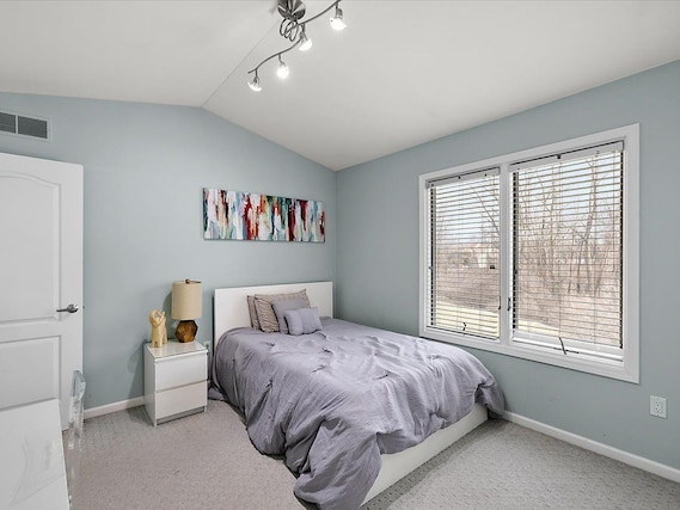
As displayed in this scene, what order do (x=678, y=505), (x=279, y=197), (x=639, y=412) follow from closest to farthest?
(x=678, y=505) → (x=639, y=412) → (x=279, y=197)

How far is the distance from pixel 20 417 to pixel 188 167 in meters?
2.50

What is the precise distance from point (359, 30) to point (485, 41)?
2.50ft

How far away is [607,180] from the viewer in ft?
7.93

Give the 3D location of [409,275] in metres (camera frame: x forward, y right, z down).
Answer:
(3.60, 0.71, 0.21)

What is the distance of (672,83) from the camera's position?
2148mm

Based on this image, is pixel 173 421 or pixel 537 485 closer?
pixel 537 485

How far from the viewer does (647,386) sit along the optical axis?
224 centimetres

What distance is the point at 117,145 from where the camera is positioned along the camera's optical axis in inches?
112

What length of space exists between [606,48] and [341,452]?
272 cm

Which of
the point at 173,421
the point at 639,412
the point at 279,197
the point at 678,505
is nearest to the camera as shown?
the point at 678,505

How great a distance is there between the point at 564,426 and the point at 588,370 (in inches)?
18.5

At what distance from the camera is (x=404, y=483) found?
80.3 inches

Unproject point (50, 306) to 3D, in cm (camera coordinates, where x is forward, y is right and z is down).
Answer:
(239, -210, 37)

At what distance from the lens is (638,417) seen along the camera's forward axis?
7.43ft

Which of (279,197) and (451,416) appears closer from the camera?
(451,416)

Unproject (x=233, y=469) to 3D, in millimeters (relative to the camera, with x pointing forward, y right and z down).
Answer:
(2081, -660, 1326)

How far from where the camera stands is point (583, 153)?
8.11ft

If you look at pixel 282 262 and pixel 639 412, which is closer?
pixel 639 412

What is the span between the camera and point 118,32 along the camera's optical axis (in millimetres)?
1954

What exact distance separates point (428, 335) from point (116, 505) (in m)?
2.69

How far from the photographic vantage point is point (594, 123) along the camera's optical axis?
7.95 ft

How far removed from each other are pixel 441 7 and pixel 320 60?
860mm
